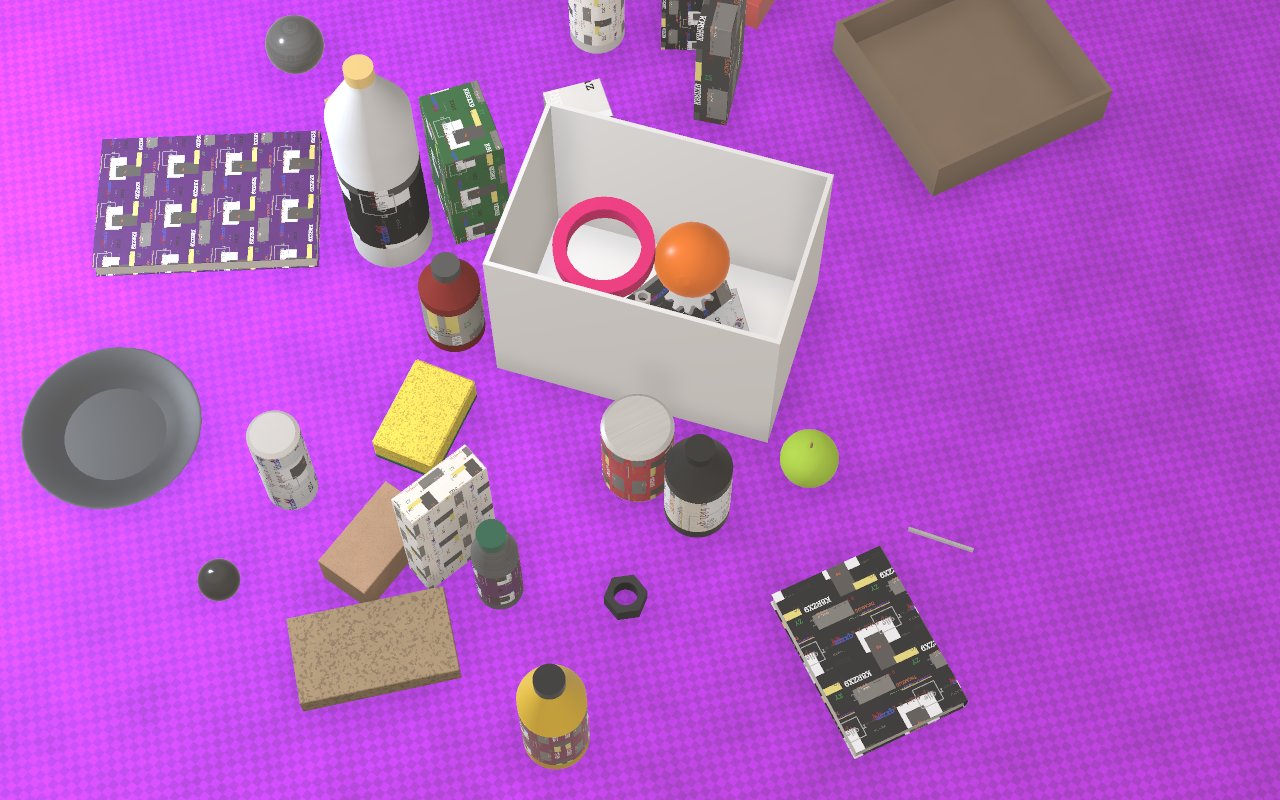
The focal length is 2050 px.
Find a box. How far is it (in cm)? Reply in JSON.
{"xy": [373, 648], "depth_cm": 202.3}
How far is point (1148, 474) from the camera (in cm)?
213.2
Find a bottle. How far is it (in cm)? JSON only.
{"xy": [496, 565], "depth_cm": 197.0}
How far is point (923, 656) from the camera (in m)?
2.021
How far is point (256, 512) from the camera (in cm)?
211.5
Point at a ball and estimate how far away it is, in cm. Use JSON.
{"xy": [294, 44], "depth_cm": 230.4}
